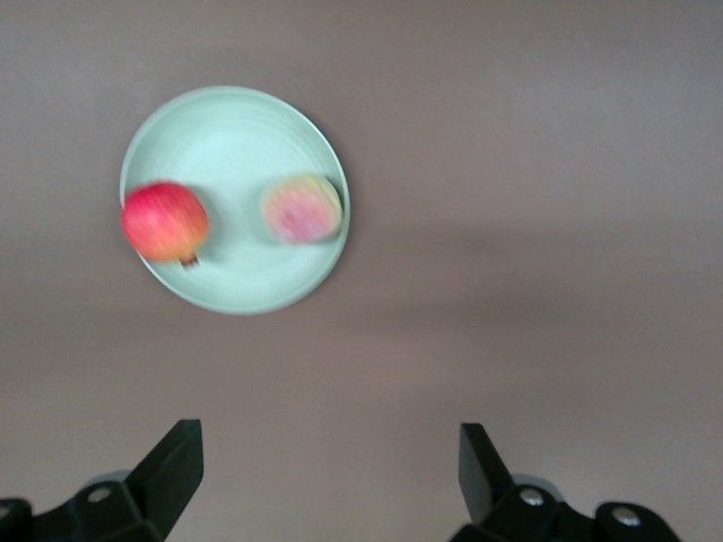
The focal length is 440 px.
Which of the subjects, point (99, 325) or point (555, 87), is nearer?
point (555, 87)

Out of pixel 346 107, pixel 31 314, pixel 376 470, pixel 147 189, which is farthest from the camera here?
pixel 376 470

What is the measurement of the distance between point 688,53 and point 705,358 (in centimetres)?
36.5

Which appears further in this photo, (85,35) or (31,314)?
(31,314)

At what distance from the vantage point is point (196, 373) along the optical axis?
51.1cm

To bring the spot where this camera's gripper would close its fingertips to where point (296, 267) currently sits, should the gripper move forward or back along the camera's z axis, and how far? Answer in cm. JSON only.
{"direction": "forward", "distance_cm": 31.5}

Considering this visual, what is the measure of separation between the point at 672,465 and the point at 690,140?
42.9cm

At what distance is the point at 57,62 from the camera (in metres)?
0.42

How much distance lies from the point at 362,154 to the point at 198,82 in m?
0.18

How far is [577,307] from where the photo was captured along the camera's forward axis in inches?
20.54

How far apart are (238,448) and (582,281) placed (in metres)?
0.46

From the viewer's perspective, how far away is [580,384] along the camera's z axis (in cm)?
54.9

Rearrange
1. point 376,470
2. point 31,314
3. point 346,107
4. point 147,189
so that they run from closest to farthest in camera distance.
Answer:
point 147,189
point 346,107
point 31,314
point 376,470

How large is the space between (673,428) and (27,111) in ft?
2.77

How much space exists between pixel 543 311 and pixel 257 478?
41.3 cm

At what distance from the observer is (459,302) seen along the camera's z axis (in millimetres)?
510

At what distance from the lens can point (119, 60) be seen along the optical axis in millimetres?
423

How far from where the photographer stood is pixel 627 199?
0.49 meters

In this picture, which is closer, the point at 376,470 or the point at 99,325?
the point at 99,325

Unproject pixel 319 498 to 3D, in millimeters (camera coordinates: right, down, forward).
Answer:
(-59, 295, 568)

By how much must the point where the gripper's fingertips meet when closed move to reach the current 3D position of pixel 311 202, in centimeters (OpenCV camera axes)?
(-3.8, -12.4, 24.0)

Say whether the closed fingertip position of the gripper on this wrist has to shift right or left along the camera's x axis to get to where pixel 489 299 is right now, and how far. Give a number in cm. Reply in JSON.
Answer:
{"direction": "right", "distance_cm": 15.7}

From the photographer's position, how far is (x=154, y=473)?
0.12m

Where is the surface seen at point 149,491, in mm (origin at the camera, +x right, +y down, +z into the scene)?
(-56, 57, 113)

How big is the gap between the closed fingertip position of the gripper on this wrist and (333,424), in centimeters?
39.8

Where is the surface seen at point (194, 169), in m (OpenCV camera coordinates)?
(-0.176, -0.107, 0.451)

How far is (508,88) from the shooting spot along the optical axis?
1.487 feet
